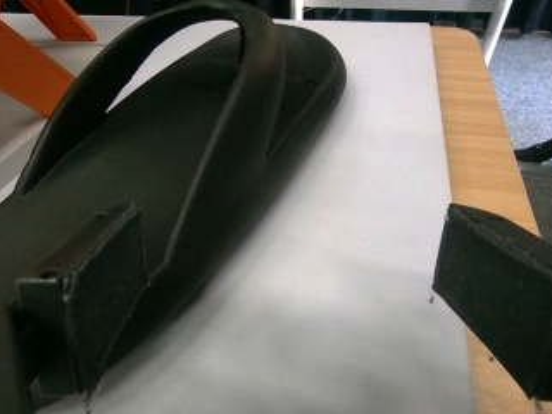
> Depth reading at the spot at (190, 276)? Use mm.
130 mm
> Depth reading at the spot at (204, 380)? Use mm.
121 mm
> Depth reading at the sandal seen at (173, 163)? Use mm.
172 mm
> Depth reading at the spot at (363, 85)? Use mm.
265 mm
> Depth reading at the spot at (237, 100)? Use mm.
147 mm
